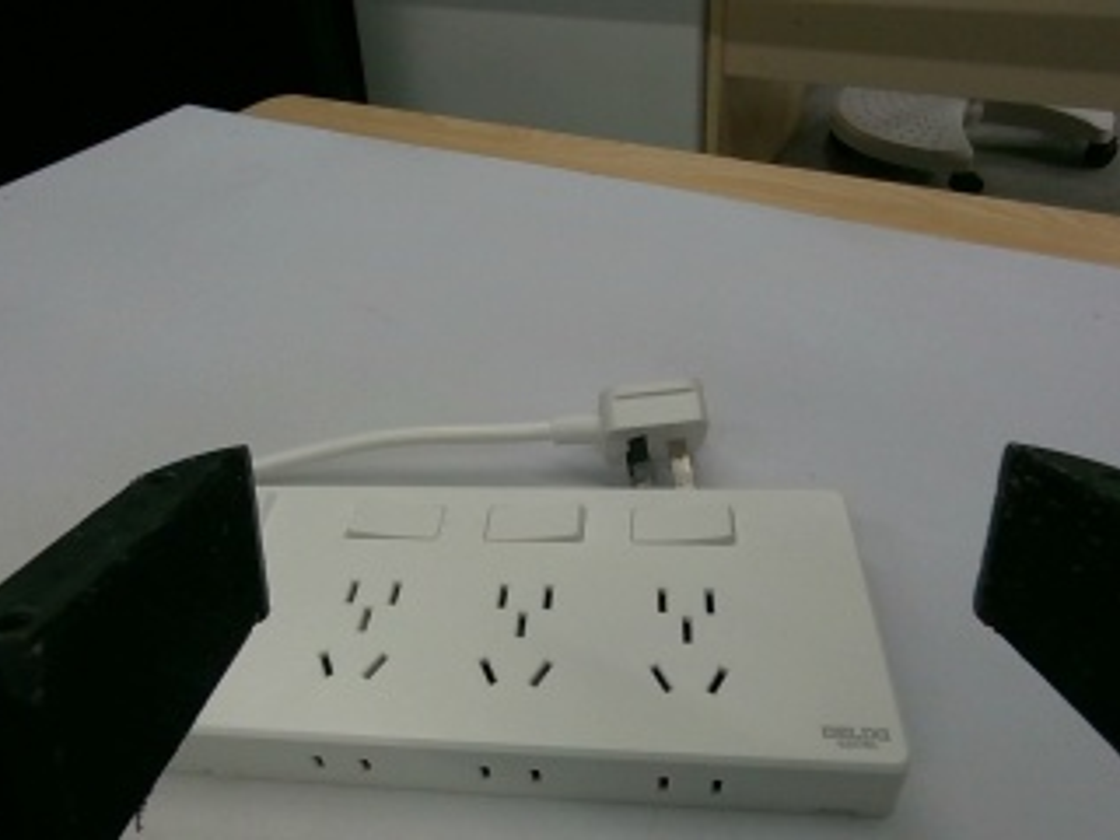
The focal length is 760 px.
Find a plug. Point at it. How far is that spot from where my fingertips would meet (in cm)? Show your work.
Where the fingertips would meet: pixel (608, 463), depth ≈ 11.2 cm
Plug: pixel (656, 418), depth ≈ 25.2 cm
Ahead = object depth − fingertip depth = 25.2 − 11.2 = 14.0 cm
Right of the fingertips ≈ 2.7 cm
Down from the fingertips ≈ -0.7 cm
Straight-line distance = √(ahead² + right² + down²) = √(14.0² + 2.7² + (-0.7)²) = 14.3 cm
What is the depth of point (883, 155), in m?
1.648
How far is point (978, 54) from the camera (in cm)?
117.3
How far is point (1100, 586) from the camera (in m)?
0.077
